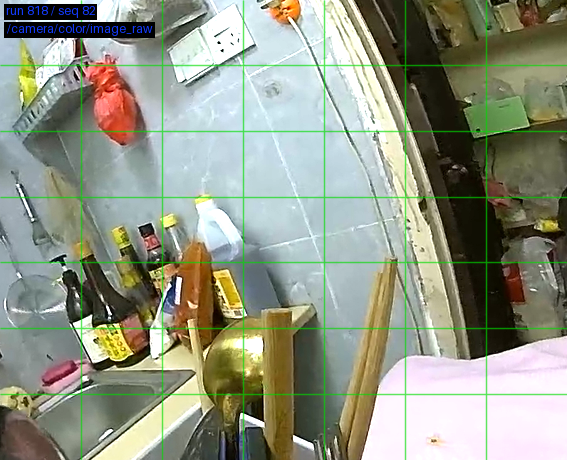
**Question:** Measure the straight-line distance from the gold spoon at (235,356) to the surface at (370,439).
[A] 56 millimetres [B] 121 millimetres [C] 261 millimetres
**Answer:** C

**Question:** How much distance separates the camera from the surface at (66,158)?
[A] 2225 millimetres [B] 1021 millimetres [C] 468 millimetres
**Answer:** B

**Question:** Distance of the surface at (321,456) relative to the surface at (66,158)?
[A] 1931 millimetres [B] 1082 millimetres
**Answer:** B

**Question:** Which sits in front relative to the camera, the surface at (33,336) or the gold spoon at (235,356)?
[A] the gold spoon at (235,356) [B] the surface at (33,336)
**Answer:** A

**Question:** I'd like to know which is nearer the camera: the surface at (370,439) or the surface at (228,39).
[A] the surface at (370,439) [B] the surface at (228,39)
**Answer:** A

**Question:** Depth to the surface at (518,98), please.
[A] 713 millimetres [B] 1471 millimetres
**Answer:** B

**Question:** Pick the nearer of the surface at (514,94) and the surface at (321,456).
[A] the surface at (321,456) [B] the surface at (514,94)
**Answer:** A

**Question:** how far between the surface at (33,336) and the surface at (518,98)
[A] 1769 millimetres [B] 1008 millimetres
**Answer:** A

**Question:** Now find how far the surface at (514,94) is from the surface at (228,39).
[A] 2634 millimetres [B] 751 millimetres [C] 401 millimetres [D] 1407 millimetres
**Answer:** D

